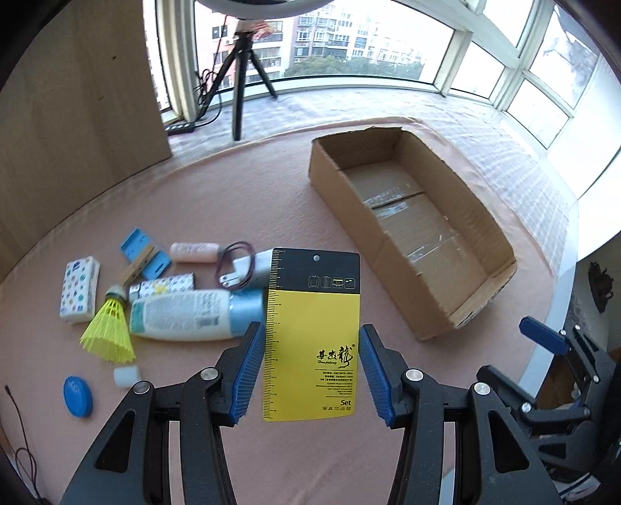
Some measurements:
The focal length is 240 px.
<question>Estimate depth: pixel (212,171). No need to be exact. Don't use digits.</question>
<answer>Three hundred one millimetres.</answer>
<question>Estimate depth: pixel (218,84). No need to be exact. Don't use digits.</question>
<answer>Three hundred thirteen millimetres.</answer>
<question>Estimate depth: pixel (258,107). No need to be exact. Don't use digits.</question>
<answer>Four hundred eight millimetres.</answer>
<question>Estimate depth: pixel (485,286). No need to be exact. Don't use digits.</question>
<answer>Two hundred fifty-one millimetres.</answer>
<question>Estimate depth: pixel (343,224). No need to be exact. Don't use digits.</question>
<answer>Two hundred seventy-six millimetres.</answer>
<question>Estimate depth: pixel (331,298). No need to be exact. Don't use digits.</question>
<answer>One hundred twenty-two millimetres.</answer>
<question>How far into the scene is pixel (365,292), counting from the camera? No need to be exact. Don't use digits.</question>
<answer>Two hundred forty-six millimetres.</answer>
